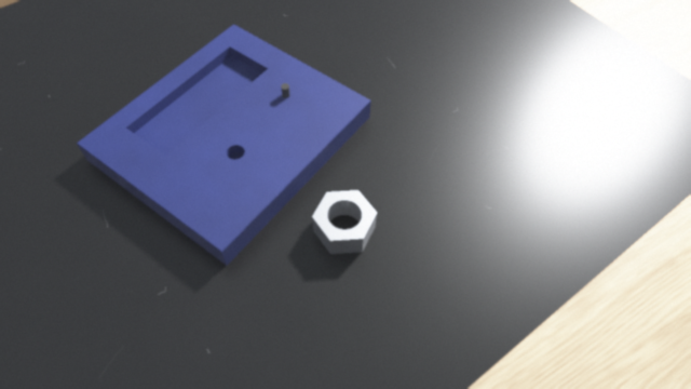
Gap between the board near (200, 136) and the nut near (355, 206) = 0.9 inches
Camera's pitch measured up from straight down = 33 degrees
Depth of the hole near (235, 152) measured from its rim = 0.3 inches
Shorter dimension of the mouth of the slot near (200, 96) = 1.4 inches
